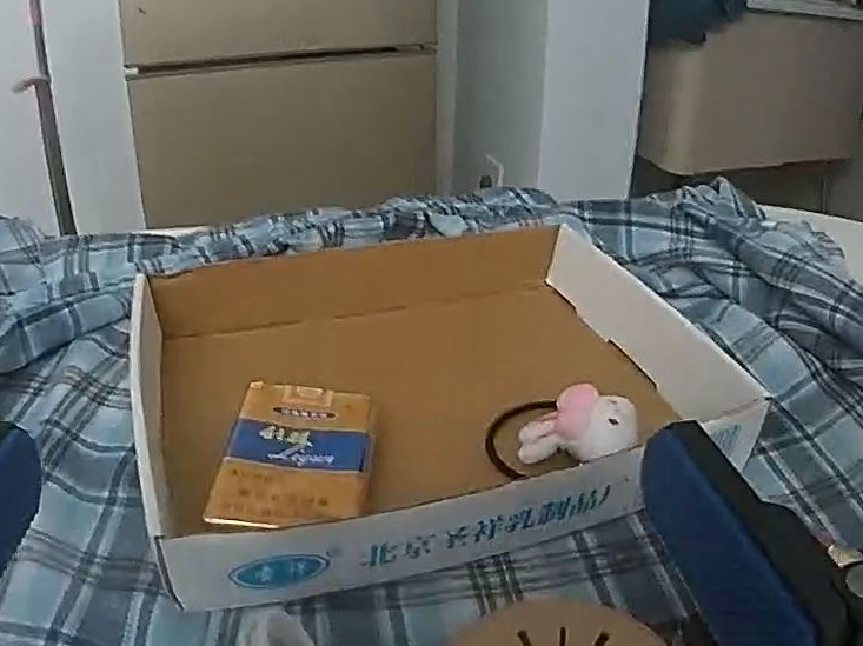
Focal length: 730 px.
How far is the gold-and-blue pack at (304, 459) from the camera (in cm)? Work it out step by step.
Physical size ≈ 5.4 cm
Opposite edges: (226, 452), (369, 466)
Size in the image = √((369 - 226)² + (466 - 452)²) = 144 px
Depth = focal length × physical size / size in the image = 730 × 5.4 / 144 = 27.4 cm
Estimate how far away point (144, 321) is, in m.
0.325
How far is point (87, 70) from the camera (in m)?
1.567
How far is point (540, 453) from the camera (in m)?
0.279
